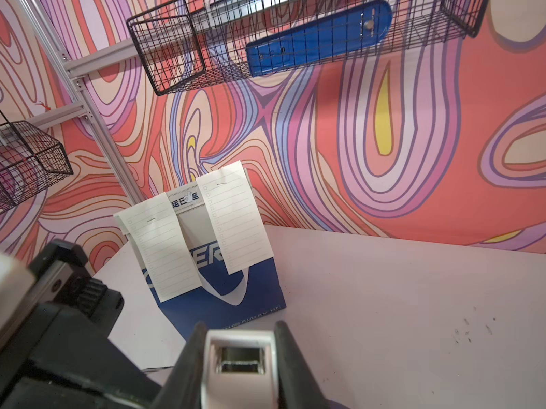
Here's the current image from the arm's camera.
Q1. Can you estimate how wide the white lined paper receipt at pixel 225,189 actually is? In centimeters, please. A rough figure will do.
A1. Roughly 7 centimeters

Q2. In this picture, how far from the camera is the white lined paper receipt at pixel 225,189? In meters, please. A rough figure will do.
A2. Roughly 0.34 meters

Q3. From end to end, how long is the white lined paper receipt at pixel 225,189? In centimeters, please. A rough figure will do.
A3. Roughly 14 centimeters

